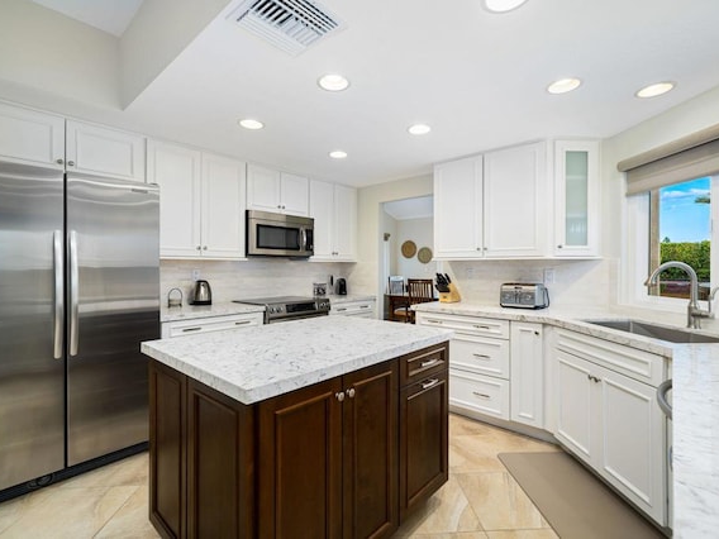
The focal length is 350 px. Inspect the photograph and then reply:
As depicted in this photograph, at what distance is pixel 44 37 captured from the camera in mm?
2079

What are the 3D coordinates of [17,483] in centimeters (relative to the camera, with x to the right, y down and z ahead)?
(-187, 117, 198)

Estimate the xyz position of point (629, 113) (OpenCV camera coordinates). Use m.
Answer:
(1.76, -1.02, 2.27)

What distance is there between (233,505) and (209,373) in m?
0.42

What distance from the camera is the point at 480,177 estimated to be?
3.09m

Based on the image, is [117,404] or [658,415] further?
[117,404]

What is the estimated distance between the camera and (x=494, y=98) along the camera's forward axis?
209 centimetres

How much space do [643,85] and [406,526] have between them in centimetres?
266

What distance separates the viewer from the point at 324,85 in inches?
77.5

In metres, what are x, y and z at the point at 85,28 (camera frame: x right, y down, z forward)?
(-1.68, -1.48, 2.22)

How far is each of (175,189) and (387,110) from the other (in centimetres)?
188

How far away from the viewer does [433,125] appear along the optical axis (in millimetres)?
2522

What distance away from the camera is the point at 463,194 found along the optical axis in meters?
3.20

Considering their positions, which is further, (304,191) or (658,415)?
(304,191)

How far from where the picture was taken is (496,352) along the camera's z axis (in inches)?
108

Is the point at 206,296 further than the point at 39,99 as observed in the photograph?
Yes

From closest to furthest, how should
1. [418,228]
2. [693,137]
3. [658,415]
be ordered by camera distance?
1. [658,415]
2. [693,137]
3. [418,228]

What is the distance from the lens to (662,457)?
5.22 ft

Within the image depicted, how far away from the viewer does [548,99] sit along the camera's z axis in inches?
82.4

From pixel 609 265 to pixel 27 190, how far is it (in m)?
3.87

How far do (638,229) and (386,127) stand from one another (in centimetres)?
201

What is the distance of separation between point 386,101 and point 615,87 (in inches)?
50.6

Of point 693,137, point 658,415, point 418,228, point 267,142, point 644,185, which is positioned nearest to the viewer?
point 658,415
